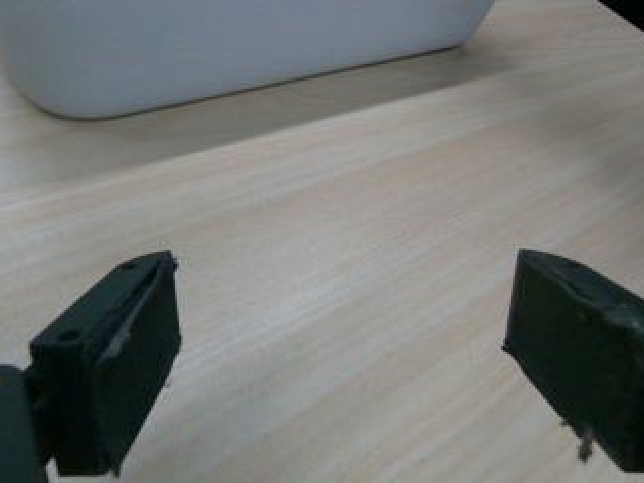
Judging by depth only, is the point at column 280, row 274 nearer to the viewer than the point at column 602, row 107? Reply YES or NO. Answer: YES
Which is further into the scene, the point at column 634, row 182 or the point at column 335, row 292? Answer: the point at column 634, row 182
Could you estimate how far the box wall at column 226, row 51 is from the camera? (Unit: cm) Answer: 19.6 centimetres
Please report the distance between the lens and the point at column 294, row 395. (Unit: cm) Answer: 14.5 centimetres
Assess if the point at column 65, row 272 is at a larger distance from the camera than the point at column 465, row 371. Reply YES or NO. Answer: NO
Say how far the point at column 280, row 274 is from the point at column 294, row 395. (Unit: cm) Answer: 4.7 centimetres
